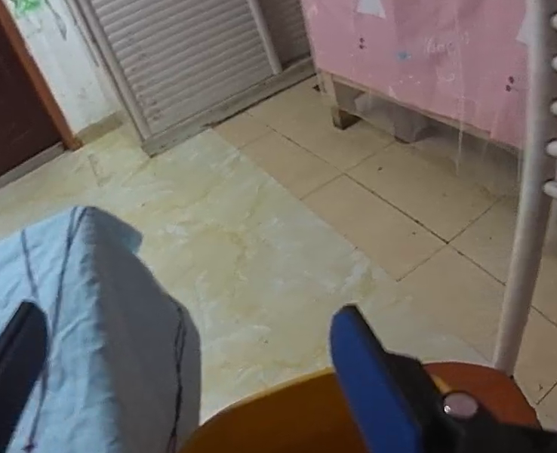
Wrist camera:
How far is the surface at <459, 162> from where the picture was taken? No need to be exact. Tell me briefly.
=> Looks like 4 feet.
Measure the straight-line distance from the surface at <281, 183> to the surface at <538, 170>. No need to be exact. Tell me briefly.
=> Around 4 feet.
Next, the distance between the surface at <179, 399> and the surface at <293, 132>. No need to be exact. Answer in a sentence.
=> It's about 5 feet.
